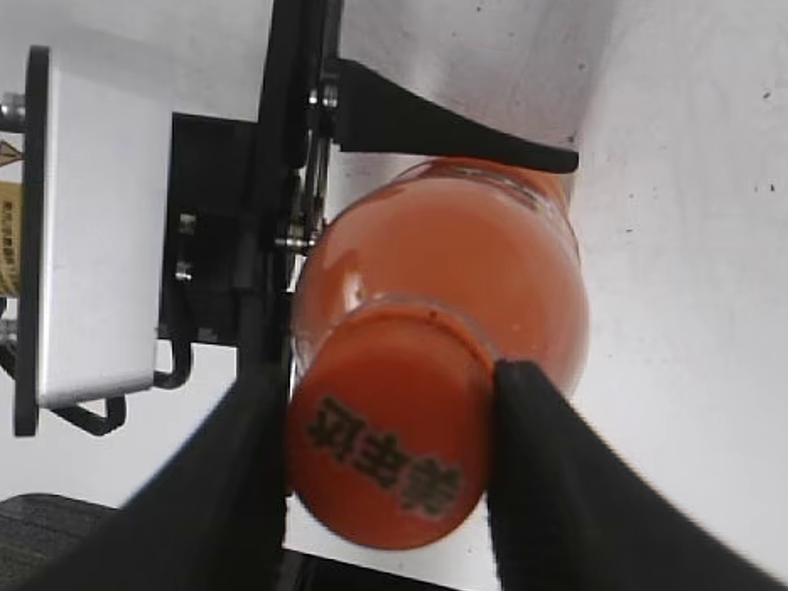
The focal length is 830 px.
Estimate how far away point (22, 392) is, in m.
0.155
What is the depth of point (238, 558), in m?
0.085
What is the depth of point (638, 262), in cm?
33.4
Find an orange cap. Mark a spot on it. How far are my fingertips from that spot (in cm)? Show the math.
Where the fingertips would meet: at (392, 430), depth ~ 12.1 cm
Orange cap: at (390, 404), depth ~ 10.9 cm
Ahead = object depth - fingertip depth = 10.9 - 12.1 = -1.2 cm
Right of the fingertips ~ 0.0 cm
Down from the fingertips ~ -0.6 cm
Distance = sqrt(ahead**2 + right**2 + down**2) = sqrt((-1.2)**2 + 0.0**2 + (-0.6)**2) = 1.3 cm
